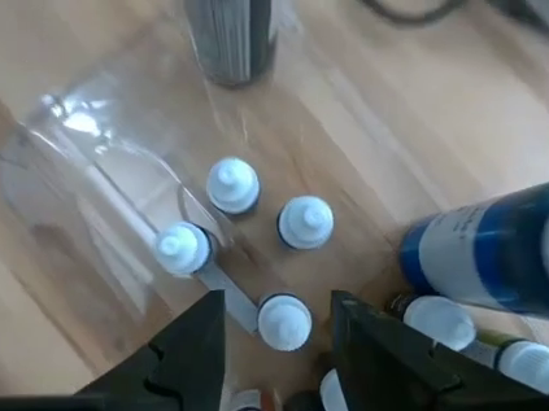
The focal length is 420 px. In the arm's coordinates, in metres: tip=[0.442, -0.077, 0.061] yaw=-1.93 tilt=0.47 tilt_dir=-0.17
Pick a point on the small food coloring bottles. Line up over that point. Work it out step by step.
Small food coloring bottles: pixel (283, 322)
Where the gripper would land: (282, 298)
Error right in the image ≈ 0.001 m
Error up in the image ≈ -0.007 m
Image right, in the arm's axes = (cos(yaw), sin(yaw)) = (cos(-1.93), sin(-1.93)) = (-0.352, -0.936)
Image up, in the arm's axes = (-sin(yaw), cos(yaw)) = (0.936, -0.352)
Move = error right × image right + error up × image up = 0.001 × (-0.352, -0.936) + (-0.007) × (0.936, -0.352) = (-0.007, 0.002) m
Target = tip + move = (0.442, -0.077) + (-0.007, 0.002) = (0.435, -0.075) m
Distance to move = √((-0.007)² + 0.002²) = 0.007 m
Lined up before the move (within 0.02 m)? 0.007 < 0.02, so yes
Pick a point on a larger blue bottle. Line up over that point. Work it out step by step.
Larger blue bottle: pixel (547, 253)
Where the gripper would land: (282, 298)
Error right in the image ≈ 0.058 m
Error up in the image ≈ 0.012 m
Image right, in the arm's axes = (cos(yaw), sin(yaw)) = (cos(-1.93), sin(-1.93)) = (-0.352, -0.936)
Image up, in the arm's axes = (-sin(yaw), cos(yaw)) = (0.936, -0.352)
Move = error right × image right + error up × image up = 0.058 × (-0.352, -0.936) + 0.012 × (0.936, -0.352) = (-0.009, -0.059) m
Target = tip + move = (0.442, -0.077) + (-0.009, -0.059) = (0.433, -0.136) m
Distance to move = √((-0.009)² + (-0.059)²) = 0.060 m
Lined up before the move (within 0.02 m)? 0.060 ≥ 0.02, so no
